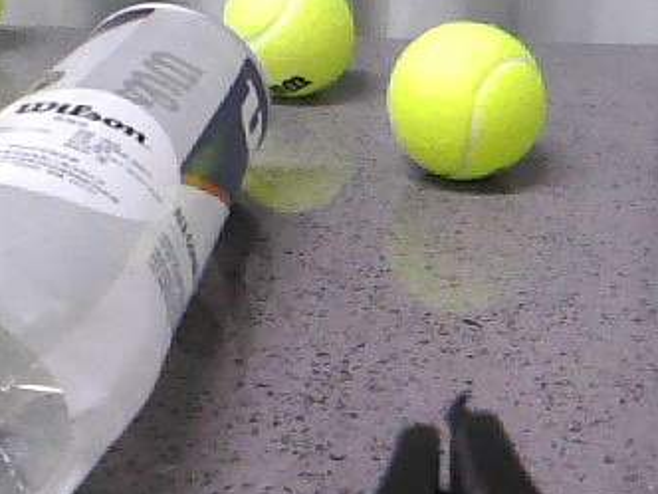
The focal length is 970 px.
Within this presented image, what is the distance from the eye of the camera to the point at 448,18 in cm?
62.5

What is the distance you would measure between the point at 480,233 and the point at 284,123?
0.145 m

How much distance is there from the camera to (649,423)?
262 millimetres

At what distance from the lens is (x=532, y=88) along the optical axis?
39.0 cm

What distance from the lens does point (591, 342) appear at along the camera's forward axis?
300 millimetres

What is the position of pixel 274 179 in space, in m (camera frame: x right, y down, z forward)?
(-0.023, -0.029, 0.418)

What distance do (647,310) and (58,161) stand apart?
190mm

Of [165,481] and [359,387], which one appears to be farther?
[359,387]

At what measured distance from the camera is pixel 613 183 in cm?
41.4

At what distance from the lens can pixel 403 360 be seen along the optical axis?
0.293 m

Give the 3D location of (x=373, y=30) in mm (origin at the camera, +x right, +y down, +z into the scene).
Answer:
(30, -144, 650)

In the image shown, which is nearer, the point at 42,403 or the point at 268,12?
the point at 42,403

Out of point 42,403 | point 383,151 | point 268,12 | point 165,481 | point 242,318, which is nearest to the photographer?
point 42,403

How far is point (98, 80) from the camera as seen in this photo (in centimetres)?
29.7

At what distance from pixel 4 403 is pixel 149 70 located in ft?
0.441

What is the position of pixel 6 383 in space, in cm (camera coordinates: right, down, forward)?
(-6.6, 2.8, 21.1)

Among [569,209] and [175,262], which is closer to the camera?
[175,262]

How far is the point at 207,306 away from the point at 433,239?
9.1 cm

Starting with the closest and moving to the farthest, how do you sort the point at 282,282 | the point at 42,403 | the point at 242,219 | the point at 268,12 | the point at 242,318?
the point at 42,403, the point at 242,318, the point at 282,282, the point at 242,219, the point at 268,12

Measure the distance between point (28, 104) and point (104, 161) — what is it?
0.040m

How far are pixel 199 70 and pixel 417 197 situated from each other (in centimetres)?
11.1

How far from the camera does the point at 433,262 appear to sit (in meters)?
0.349

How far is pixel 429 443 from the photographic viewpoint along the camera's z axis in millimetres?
105
